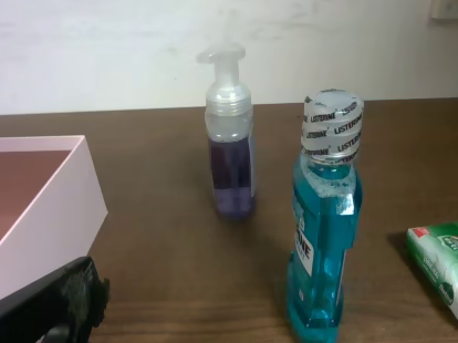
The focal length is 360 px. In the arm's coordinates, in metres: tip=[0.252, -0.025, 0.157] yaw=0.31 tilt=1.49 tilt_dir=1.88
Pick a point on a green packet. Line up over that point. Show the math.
Green packet: at (445, 266)
Going straight down, the gripper lands: below the image
Gap right in the image ≈ 0.135 m
Gap up in the image ≈ 0.132 m
Image right, in the arm's axes = (cos(yaw), sin(yaw)) = (cos(0.31), sin(0.31)) = (0.952, 0.305)
Image up, in the arm's axes = (-sin(yaw), cos(yaw)) = (-0.305, 0.952)
Move = gap right × image right + gap up × image up = 0.135 × (0.952, 0.305) + 0.132 × (-0.305, 0.952) = (0.088, 0.167) m
Goal = tip + move = (0.252, -0.025) + (0.088, 0.167) = (0.340, 0.142) m
Length of the move = √(0.088² + 0.167²) = 0.189 m
Lined up before moving (within 0.02 m)? 0.189 ≥ 0.02, so no
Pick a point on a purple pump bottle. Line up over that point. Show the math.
Purple pump bottle: at (229, 157)
Going straight down, the gripper lands: below the image
Gap right in the image ≈ -0.040 m
Gap up in the image ≈ 0.221 m
Image right, in the arm's axes = (cos(yaw), sin(yaw)) = (cos(0.31), sin(0.31)) = (0.952, 0.305)
Image up, in the arm's axes = (-sin(yaw), cos(yaw)) = (-0.305, 0.952)
Move = gap right × image right + gap up × image up = -0.040 × (0.952, 0.305) + 0.221 × (-0.305, 0.952) = (-0.105, 0.198) m
Goal = tip + move = (0.252, -0.025) + (-0.105, 0.198) = (0.147, 0.173) m
Length of the move = √((-0.105)² + 0.198²) = 0.224 m
Lined up before moving (within 0.02 m)? 0.224 ≥ 0.02, so no
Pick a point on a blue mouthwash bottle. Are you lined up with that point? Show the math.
Blue mouthwash bottle: at (323, 236)
Going straight down, the gripper lands: below the image
Gap right in the image ≈ 0.028 m
Gap up in the image ≈ 0.081 m
Image right, in the arm's axes = (cos(yaw), sin(yaw)) = (cos(0.31), sin(0.31)) = (0.952, 0.305)
Image up, in the arm's axes = (-sin(yaw), cos(yaw)) = (-0.305, 0.952)
Move = gap right × image right + gap up × image up = 0.028 × (0.952, 0.305) + 0.081 × (-0.305, 0.952) = (0.002, 0.086) m
Goal = tip + move = (0.252, -0.025) + (0.002, 0.086) = (0.254, 0.061) m
Length of the move = √(0.002² + 0.086²) = 0.086 m
Lined up (within 0.02 m)? 0.086 ≥ 0.02, so no
